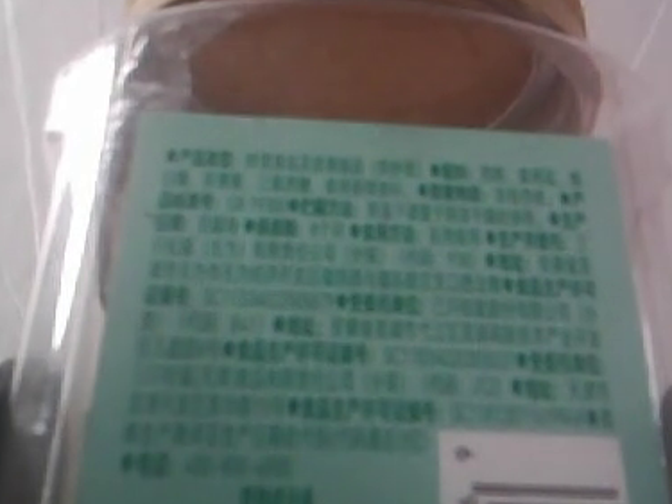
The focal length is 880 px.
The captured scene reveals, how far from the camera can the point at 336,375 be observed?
72 millimetres

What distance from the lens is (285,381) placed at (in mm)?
71

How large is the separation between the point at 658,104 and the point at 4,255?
1.393ft

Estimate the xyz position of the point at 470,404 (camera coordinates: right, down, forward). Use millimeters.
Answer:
(11, 12, 72)

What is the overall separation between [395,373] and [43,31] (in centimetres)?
53.0

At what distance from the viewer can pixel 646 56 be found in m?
0.418

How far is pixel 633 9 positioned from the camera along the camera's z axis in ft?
1.360

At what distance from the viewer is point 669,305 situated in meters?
0.447

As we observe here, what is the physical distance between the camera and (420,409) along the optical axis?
7.1cm

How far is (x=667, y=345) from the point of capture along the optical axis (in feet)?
1.479

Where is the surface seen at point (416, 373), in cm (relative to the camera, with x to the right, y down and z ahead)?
(0.7, 1.0, 7.2)

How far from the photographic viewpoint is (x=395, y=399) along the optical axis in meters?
0.071
